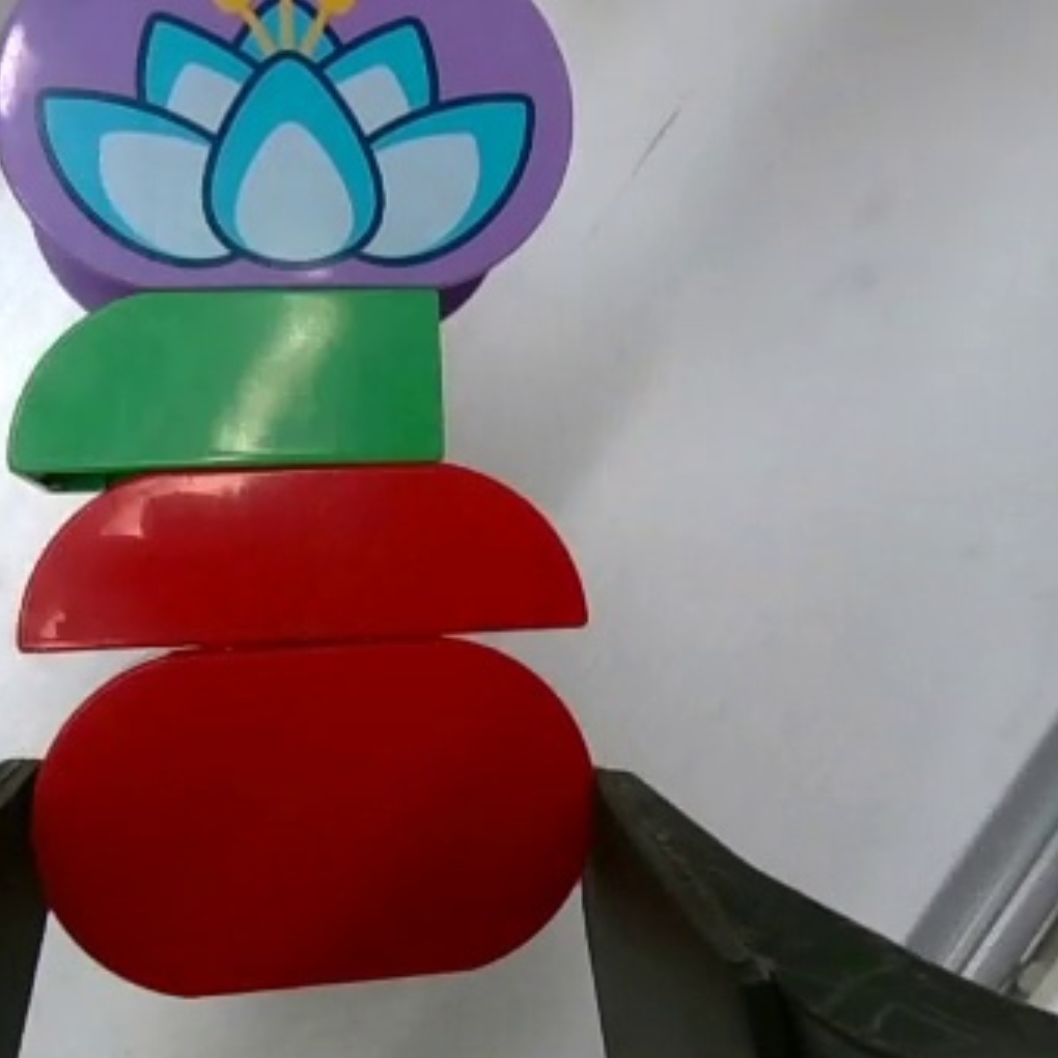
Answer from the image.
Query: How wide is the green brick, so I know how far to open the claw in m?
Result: 0.019
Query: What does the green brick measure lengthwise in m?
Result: 0.044
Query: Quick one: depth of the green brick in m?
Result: 0.129
